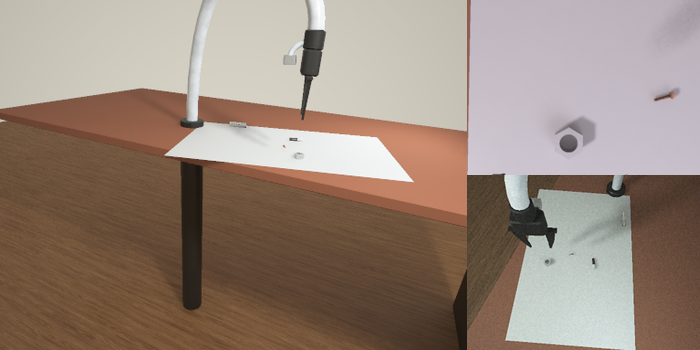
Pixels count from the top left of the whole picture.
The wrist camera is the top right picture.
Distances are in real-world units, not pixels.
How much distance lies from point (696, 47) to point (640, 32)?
55 mm

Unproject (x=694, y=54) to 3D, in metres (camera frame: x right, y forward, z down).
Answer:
(0.104, 0.264, -0.031)

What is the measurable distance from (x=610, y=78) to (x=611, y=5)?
68 millimetres

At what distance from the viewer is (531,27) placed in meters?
0.251

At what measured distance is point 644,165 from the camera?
0.262m

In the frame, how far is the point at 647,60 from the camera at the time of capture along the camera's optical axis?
26.0 cm

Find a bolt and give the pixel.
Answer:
(670, 96)

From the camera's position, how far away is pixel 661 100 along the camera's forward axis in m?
0.262

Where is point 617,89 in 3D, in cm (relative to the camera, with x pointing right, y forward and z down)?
(3.3, 25.8, 0.2)

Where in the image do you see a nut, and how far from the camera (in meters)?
[570, 151], 0.246 meters

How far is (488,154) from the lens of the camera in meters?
0.249

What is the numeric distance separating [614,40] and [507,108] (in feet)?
0.399

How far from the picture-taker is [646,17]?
259mm

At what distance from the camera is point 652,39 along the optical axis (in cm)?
26.0

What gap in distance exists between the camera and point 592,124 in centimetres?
25.7
